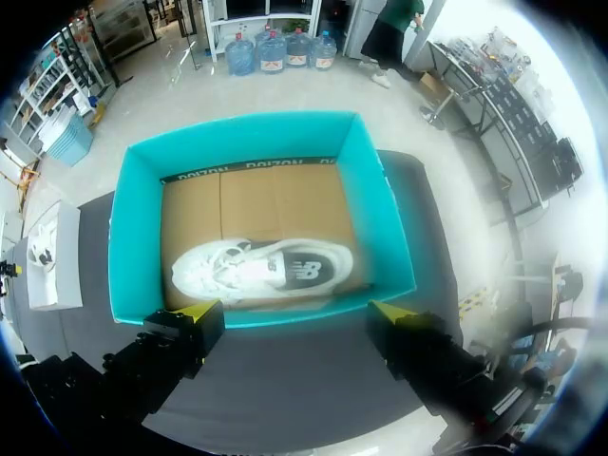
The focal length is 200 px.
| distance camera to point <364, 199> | 0.33 metres |
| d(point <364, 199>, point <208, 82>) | 2.16 metres |
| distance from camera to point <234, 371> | 0.30 metres |
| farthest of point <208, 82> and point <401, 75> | point <401, 75> |
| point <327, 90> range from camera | 1.56 metres |
